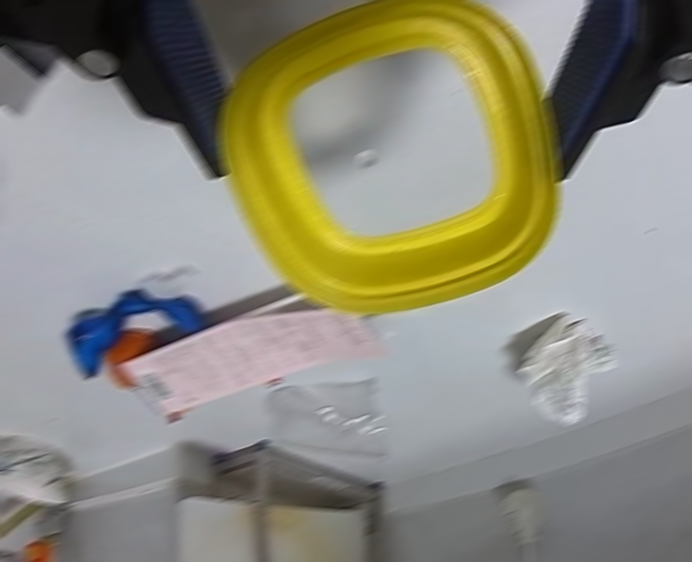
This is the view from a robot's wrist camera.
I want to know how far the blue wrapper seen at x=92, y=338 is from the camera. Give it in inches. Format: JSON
{"value_in": 12.8}

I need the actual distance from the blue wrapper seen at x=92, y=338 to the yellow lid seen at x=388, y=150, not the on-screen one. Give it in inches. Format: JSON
{"value_in": 9.1}

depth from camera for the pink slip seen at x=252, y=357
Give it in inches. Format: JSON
{"value_in": 13.1}

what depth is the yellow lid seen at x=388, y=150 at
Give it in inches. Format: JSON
{"value_in": 9.8}

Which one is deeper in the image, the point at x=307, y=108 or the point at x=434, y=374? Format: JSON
{"value": "point at x=434, y=374"}

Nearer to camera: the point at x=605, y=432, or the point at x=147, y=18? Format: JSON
{"value": "point at x=147, y=18"}

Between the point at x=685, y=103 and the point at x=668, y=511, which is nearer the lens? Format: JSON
{"value": "point at x=685, y=103"}

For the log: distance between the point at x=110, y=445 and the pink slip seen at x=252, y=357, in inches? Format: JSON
{"value_in": 13.5}

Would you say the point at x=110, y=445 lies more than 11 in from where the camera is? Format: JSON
{"value": true}

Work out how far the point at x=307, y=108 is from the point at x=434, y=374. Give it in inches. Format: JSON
{"value_in": 10.6}

